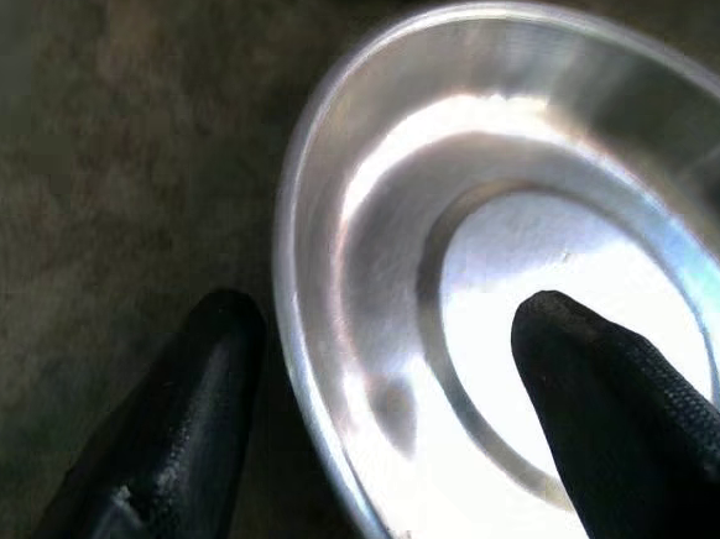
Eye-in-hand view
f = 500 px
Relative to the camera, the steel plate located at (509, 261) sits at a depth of 15 centimeters.
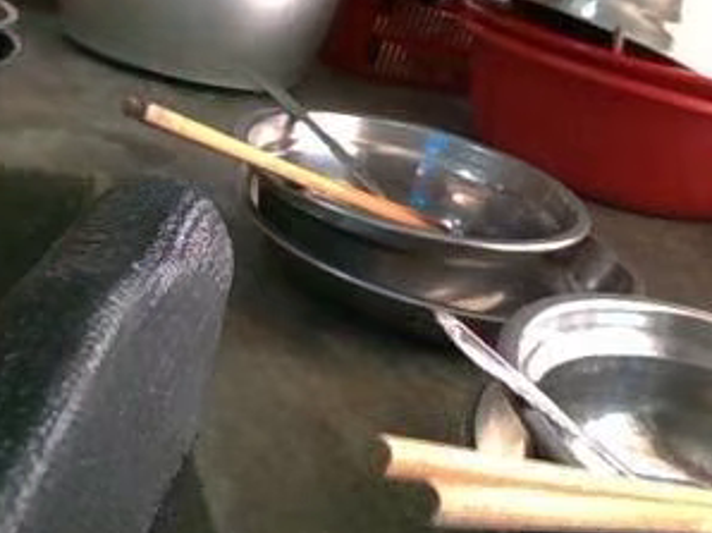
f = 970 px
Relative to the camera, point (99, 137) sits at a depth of 52 centimeters.
